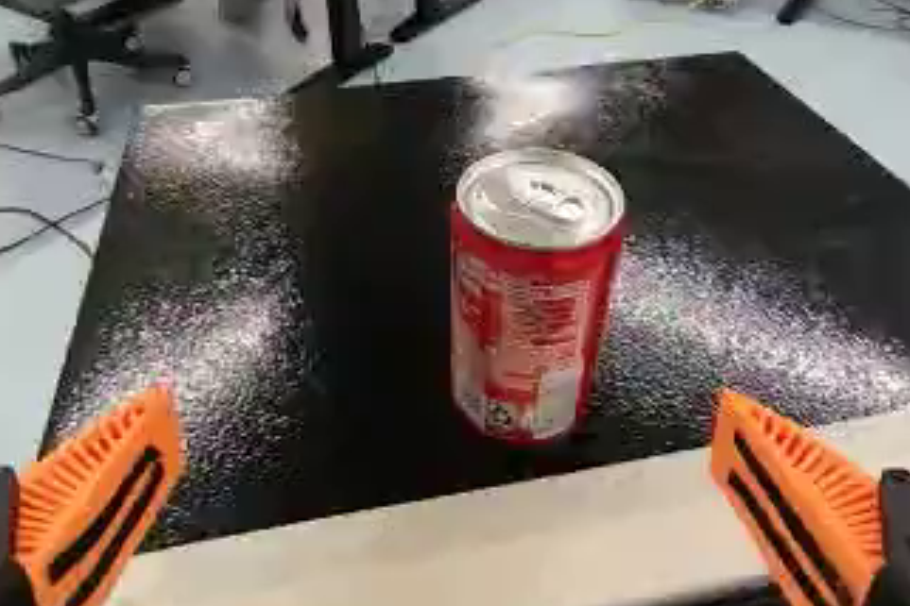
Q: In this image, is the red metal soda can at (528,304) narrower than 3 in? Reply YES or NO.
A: YES
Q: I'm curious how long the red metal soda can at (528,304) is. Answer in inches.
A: 4.4 in
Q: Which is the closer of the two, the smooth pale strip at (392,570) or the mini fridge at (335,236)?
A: The smooth pale strip
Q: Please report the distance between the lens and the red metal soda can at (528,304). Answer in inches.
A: 8.6 in
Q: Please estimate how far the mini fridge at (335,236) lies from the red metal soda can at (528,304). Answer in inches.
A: 7.2 in
